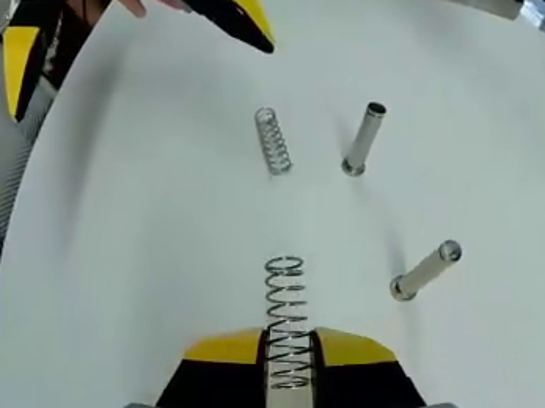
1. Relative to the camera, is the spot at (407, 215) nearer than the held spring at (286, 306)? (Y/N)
N
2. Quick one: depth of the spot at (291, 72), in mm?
304 mm
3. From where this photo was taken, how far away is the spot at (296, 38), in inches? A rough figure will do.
14 in
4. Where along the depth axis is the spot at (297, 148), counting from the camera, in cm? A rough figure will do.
25 cm
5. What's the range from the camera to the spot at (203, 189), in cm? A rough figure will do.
22 cm
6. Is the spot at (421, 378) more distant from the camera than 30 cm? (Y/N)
N
